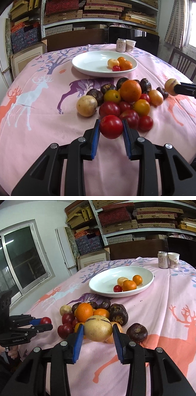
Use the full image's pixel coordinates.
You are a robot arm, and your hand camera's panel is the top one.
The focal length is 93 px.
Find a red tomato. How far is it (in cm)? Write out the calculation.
Position in the image: (111, 127)
Opposite edges: (99, 127), (123, 127)
Size in the image = 123 - 99 = 24 px
Physical size ≈ 2.8 cm
Distance = focal length * physical size / size in the image = 93 * 2.8 / 24 = 10.8 cm
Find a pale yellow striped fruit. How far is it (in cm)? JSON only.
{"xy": [169, 87], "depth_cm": 15.0}
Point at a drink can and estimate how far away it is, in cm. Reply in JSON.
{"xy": [121, 45], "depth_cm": 52.6}
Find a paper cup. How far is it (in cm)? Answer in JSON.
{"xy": [130, 45], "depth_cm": 53.8}
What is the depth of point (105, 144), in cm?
14.2
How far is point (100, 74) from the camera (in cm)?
25.9
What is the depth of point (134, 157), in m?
0.065
